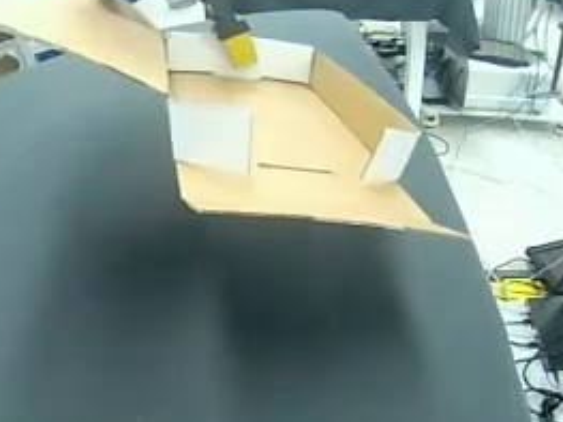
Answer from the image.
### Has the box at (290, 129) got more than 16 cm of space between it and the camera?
Yep.

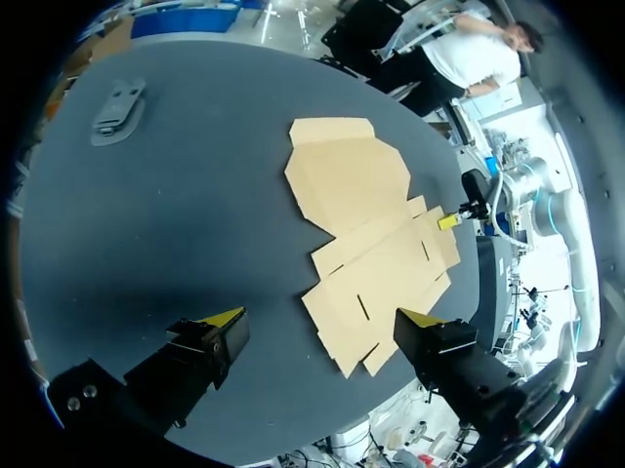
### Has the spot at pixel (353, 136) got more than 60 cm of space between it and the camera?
Nope.

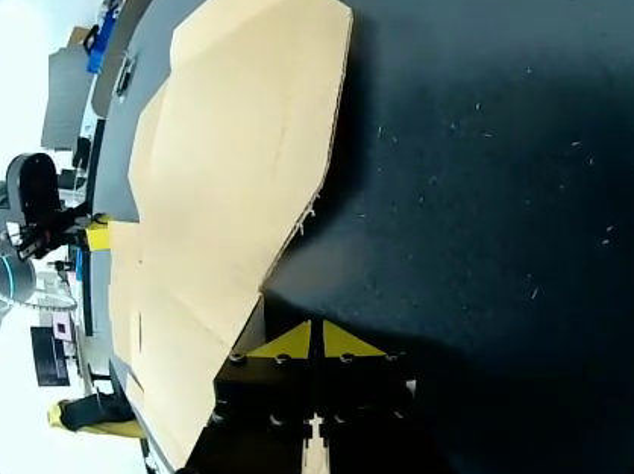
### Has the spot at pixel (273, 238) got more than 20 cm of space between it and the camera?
Nope.

